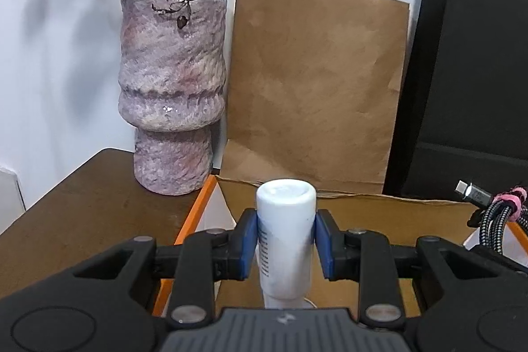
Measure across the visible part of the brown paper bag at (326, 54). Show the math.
Physical size ≈ 20.2 cm
Edge pixels: (232, 44), (402, 63)
Apparent size = √((402 - 232)² + (63 - 44)²) = 171 px
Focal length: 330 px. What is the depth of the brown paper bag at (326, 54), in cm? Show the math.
Distance from the camera = focal length · physical size / apparent size = 330 · 20.2 / 171 = 39.0 cm
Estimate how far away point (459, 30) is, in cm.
28.6
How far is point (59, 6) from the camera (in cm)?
43.8
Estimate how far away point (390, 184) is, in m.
0.39
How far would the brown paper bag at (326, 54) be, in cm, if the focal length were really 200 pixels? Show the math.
Distance from the camera = focal length · physical size / apparent size = 200 · 20.2 / 171 = 23.6 cm
